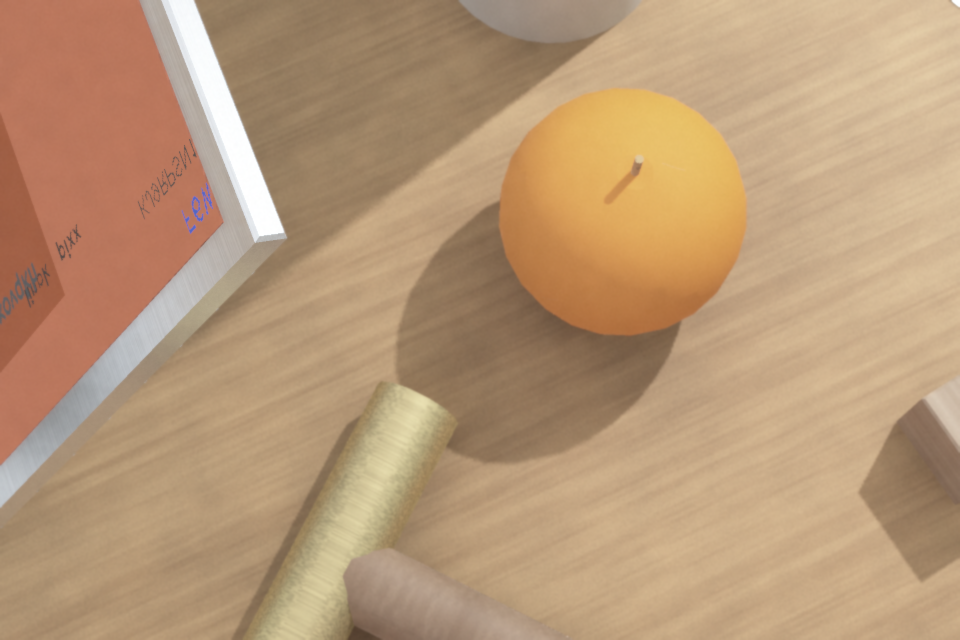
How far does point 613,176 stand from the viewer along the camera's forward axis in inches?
20.29

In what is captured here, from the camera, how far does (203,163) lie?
1.277 feet

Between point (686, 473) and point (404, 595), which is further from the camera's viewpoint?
point (686, 473)

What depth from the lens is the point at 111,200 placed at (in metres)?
0.42

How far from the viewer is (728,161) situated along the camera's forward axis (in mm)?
531

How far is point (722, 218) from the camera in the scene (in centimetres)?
52.4

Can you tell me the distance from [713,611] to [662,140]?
14.3 cm

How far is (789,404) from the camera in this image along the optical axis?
22.39 inches

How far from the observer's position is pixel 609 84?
59.7 centimetres

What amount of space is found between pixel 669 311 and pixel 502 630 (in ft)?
0.34

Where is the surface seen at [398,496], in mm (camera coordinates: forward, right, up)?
(533, -24, -51)

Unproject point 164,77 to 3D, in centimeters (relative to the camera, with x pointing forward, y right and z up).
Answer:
(39.5, -6.8, 5.2)

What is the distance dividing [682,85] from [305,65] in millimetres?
123

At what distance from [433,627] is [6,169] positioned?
0.17 m

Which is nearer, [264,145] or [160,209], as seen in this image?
[160,209]

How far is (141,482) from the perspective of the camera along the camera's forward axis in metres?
0.56

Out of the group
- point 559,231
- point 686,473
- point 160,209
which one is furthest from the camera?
point 686,473

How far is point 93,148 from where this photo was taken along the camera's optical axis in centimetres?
42.5

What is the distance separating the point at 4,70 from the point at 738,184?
0.21 m

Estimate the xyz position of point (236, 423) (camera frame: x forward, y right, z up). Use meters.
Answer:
(0.561, -0.075, -0.032)

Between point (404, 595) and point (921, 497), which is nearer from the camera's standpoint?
point (404, 595)

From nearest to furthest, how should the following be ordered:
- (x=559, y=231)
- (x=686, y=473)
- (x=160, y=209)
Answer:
(x=160, y=209)
(x=559, y=231)
(x=686, y=473)

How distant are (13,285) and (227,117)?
0.11 m
